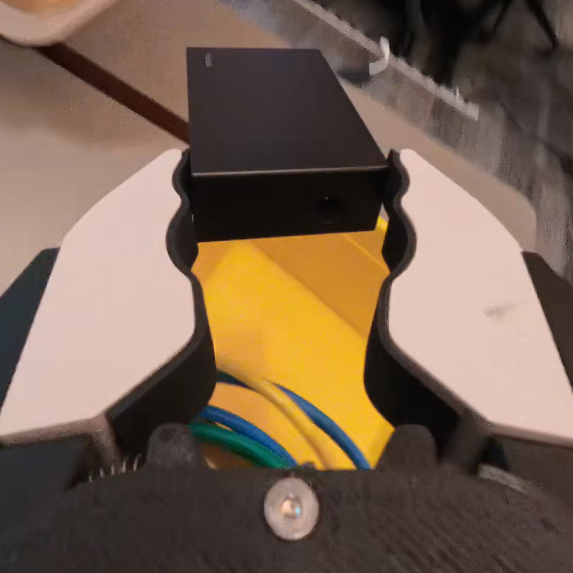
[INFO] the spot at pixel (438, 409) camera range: 7.1 centimetres
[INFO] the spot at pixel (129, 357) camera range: 7.4 centimetres
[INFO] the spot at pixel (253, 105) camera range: 13.6 centimetres
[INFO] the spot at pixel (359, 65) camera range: 151.4 centimetres
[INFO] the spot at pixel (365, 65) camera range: 152.4 centimetres
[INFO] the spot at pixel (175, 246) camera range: 9.4 centimetres
